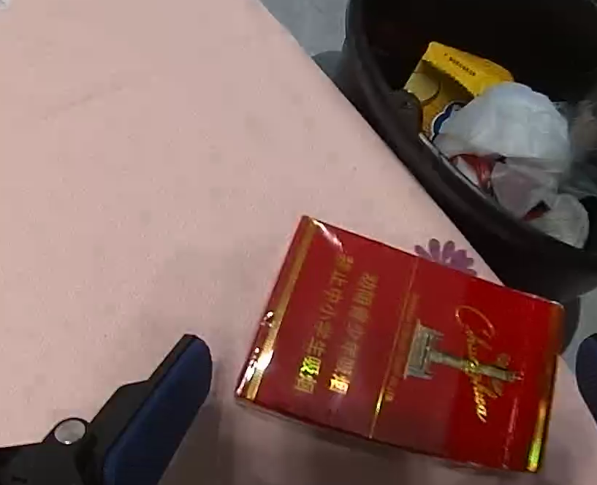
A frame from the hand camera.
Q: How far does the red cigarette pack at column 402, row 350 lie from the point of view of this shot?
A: 117 mm
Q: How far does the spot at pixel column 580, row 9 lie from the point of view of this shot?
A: 231 mm
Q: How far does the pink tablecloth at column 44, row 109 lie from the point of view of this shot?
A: 160 mm
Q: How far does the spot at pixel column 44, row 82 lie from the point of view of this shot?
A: 165 mm
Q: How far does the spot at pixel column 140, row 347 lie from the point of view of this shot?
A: 131 mm
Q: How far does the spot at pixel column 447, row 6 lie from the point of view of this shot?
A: 259 mm
